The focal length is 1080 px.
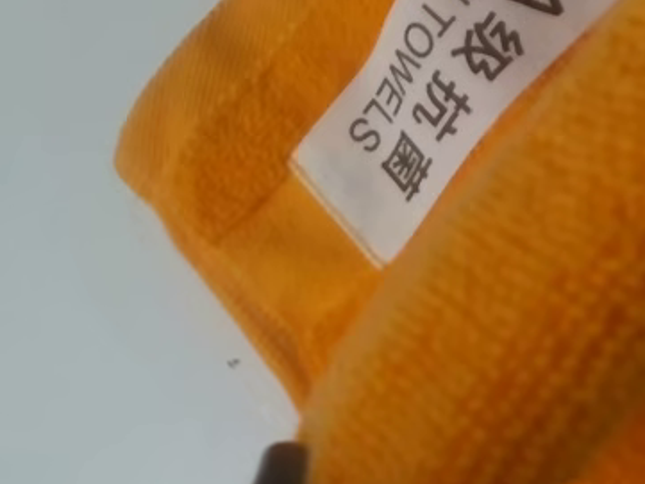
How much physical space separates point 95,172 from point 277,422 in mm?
73

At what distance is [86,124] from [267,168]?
0.056 metres

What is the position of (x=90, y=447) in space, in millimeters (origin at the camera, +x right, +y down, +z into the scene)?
(-52, 46, 244)

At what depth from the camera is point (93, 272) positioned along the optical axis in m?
0.247

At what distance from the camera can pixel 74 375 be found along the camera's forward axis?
248mm

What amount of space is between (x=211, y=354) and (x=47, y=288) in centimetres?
4.8

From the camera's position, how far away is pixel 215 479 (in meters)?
0.228

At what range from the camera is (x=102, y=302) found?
9.67 inches

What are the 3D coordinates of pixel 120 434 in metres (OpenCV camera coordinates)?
(-0.045, 0.043, 0.240)

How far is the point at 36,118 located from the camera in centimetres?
25.9

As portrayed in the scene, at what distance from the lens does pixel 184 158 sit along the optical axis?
0.222 metres

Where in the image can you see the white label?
(486,43)

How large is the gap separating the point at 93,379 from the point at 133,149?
5.3cm

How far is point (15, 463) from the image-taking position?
0.833 ft

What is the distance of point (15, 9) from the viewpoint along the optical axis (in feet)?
0.868
